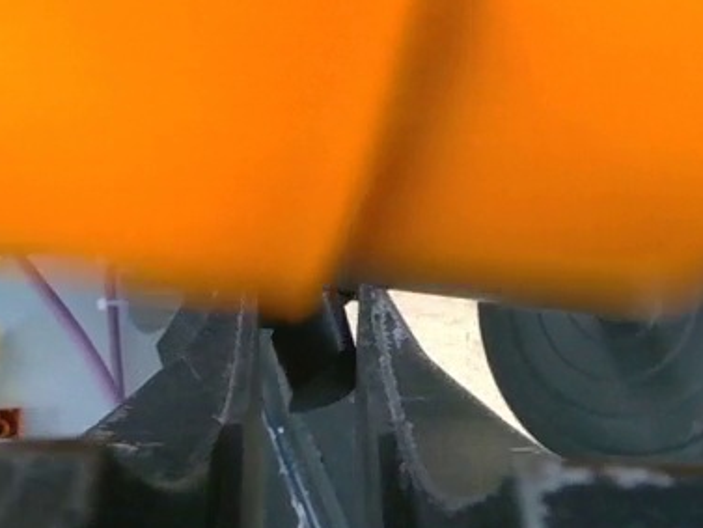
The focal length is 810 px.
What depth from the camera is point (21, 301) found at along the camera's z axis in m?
0.64

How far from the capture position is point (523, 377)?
269mm

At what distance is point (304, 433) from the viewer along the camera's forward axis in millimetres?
367

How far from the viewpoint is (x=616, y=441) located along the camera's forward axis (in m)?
0.24

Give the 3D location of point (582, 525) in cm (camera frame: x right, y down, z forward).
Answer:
(1.0, 1.1, 3.6)

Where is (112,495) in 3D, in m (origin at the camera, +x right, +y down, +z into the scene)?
(-0.011, 0.011, 0.038)

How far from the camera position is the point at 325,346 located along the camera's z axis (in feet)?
0.47

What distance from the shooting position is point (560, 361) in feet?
0.85

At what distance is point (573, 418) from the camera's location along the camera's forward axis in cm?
25.4

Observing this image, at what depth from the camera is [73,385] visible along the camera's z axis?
0.55m

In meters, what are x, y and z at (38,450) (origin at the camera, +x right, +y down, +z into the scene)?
(-0.014, 0.008, 0.036)

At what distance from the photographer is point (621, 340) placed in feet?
0.80
